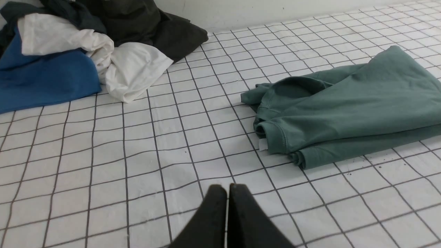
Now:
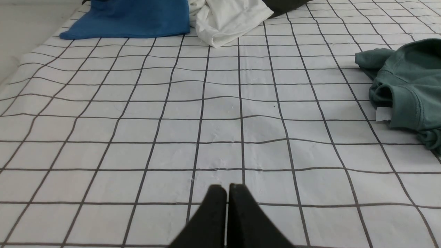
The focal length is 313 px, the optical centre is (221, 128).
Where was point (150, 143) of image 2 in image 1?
[86, 211]
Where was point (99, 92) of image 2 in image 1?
[27, 170]
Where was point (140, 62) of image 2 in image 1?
[60, 131]
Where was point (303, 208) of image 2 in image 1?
hidden
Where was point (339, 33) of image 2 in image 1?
[229, 72]
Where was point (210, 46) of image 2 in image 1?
[122, 102]
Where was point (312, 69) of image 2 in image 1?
[211, 110]
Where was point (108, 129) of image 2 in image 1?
[44, 207]
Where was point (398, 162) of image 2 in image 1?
[277, 180]
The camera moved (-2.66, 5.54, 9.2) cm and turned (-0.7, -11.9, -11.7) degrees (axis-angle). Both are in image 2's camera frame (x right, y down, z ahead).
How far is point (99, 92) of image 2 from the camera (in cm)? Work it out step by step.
Match in image 1: (27, 170)
Lens distortion: small
Corrected for the turn = (27, 170) rotated by (0.7, 11.9, 11.7) degrees = (104, 132)
Parallax in y = 132 - 92 = 40 px
Pixels from centre = 132 - 128 = 4 px
Depth = (focal length * move down - pixels from centre * move ahead) / parallax = (313 * 5.54 - 4 * 9.2) / 40 = (1734.02 - 36.8) / 40 = 1697.22 / 40 = 42.4 cm
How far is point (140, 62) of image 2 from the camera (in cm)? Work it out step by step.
Match in image 1: (60, 131)
Lens distortion: small
Corrected for the turn = (60, 131) rotated by (0.7, 11.9, 11.7) degrees = (138, 103)
Parallax in y = 103 - 62 = 41 px
Pixels from centre = 103 - 128 = -25 px
Depth = (focal length * move down - pixels from centre * move ahead) / parallax = (313 * 5.54 - (-25) * 9.2) / 41 = (1734.02 - (-230)) / 41 = 1964.02 / 41 = 47.9 cm
